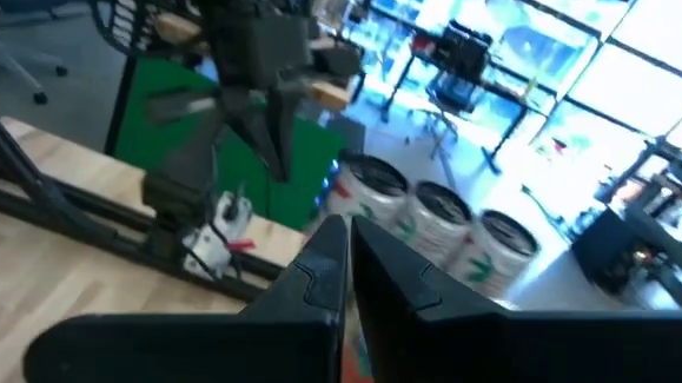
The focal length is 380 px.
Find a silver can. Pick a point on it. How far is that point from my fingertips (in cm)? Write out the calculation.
Where the fingertips would meet: at (356, 233), depth ≈ 10.9 cm
Silver can: at (430, 226), depth ≈ 29.2 cm
Forward = object depth - fingertip depth = 29.2 - 10.9 = 18.3 cm
Right of the fingertips ≈ 7.4 cm
Down from the fingertips ≈ 2.6 cm
Total distance = √(forward² + right² + down²) = √(18.3² + 7.4² + 2.6²) = 19.9 cm
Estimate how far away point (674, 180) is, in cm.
283.0
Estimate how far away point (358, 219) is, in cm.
10.2
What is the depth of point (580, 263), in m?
2.961
